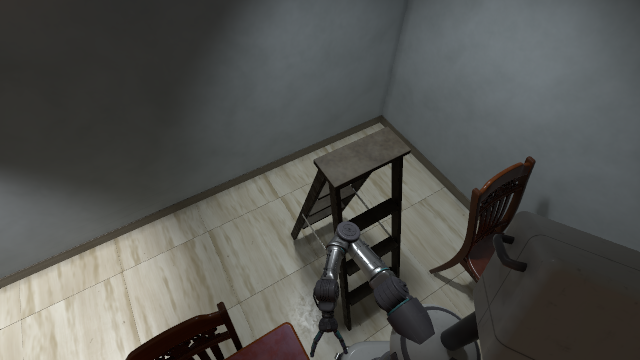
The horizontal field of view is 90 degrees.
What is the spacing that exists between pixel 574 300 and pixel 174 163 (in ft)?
7.21

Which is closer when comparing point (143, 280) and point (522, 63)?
point (522, 63)

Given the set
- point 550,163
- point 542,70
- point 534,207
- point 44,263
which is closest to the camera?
point 542,70

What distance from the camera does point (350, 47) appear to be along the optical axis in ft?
7.34

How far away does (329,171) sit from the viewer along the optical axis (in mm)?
1252

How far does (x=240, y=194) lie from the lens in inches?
101.70

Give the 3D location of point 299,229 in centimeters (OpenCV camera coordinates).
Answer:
(-13.3, 32.0, 207.2)

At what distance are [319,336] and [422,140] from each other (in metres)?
2.11

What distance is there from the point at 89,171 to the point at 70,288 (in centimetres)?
86.8

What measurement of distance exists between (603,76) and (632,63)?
0.358ft

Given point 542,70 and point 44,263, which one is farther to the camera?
point 44,263

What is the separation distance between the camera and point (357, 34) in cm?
218.6

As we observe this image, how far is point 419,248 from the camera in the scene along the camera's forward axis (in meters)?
2.34

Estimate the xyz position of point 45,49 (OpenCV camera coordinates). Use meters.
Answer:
(-1.153, -0.548, 1.346)

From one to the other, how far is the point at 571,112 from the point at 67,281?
316.7 centimetres

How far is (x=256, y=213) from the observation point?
248.2 centimetres

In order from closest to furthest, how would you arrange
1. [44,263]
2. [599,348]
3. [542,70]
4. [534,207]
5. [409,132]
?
[599,348] < [542,70] < [534,207] < [44,263] < [409,132]

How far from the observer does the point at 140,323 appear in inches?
78.65

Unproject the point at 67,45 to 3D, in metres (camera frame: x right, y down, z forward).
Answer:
(-1.085, -0.578, 1.376)

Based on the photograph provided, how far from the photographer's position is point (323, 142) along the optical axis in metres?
2.85

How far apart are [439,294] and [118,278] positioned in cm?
216.1

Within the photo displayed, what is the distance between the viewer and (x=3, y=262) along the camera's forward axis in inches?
78.17

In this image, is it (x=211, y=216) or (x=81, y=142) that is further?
(x=211, y=216)
